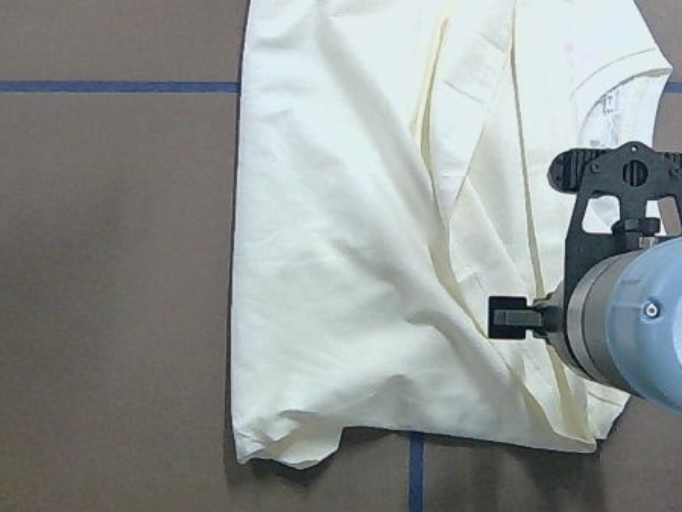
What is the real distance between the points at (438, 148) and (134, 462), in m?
0.33
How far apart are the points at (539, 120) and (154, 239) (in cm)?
32.7
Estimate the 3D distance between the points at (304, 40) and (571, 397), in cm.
37.1
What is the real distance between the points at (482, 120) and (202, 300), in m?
0.27
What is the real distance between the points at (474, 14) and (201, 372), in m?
0.36
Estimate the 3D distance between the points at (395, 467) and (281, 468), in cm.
8.4
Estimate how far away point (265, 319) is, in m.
0.81
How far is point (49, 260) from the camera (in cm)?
84.0
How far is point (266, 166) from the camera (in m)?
0.86
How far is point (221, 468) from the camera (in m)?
0.79
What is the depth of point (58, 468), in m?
0.79
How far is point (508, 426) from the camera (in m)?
0.79
